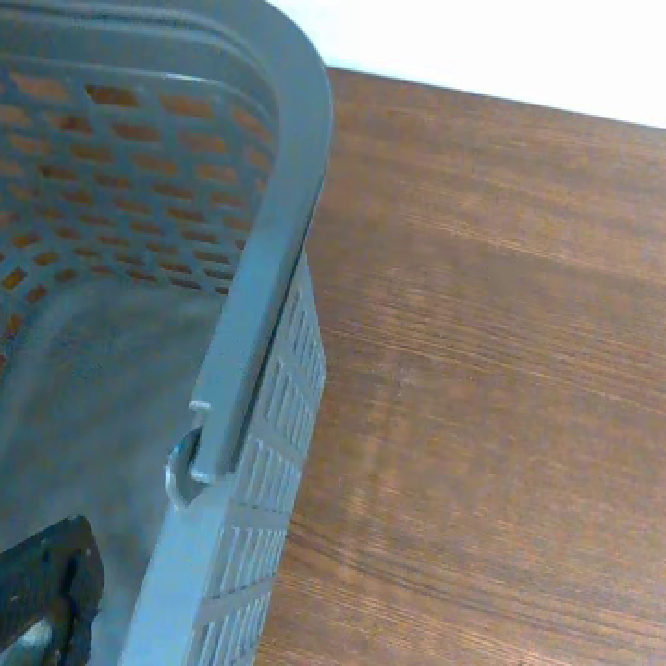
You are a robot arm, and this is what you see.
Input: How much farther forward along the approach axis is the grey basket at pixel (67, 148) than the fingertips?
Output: roughly 257mm
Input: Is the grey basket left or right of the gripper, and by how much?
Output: left 177mm
